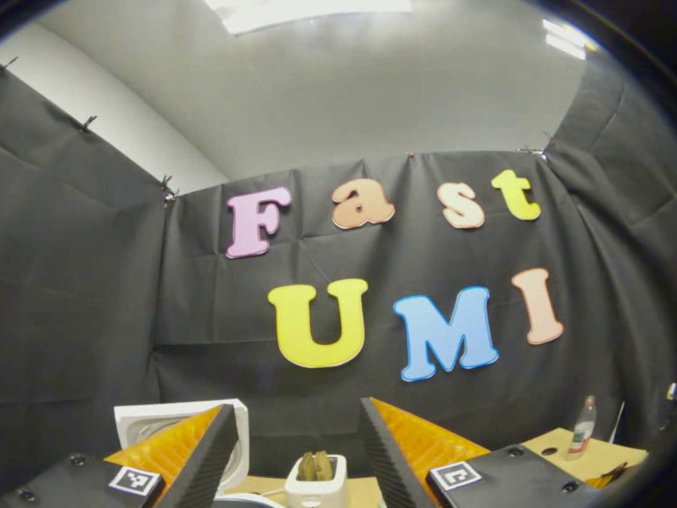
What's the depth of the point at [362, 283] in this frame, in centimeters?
About 96.3cm.
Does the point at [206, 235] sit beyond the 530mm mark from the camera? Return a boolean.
true
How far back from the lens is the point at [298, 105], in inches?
Roughly 85.3in.
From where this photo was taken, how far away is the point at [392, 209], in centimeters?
Maybe 108.4cm.
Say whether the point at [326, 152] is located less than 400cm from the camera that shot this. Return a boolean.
true
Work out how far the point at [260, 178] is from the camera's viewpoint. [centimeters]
Around 128.7cm.
